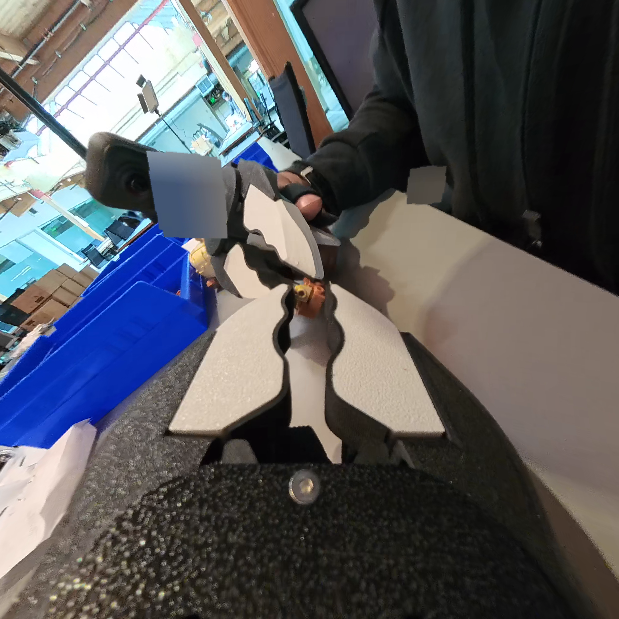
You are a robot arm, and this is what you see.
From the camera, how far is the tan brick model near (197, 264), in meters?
0.385 meters.
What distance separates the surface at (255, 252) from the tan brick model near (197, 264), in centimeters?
23.0 centimeters.
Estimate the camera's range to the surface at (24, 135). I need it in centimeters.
407.9 centimeters.
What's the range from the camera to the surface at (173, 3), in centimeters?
402.7 centimeters.
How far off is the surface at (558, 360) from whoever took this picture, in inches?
5.0 inches.
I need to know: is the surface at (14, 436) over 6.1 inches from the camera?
Yes.
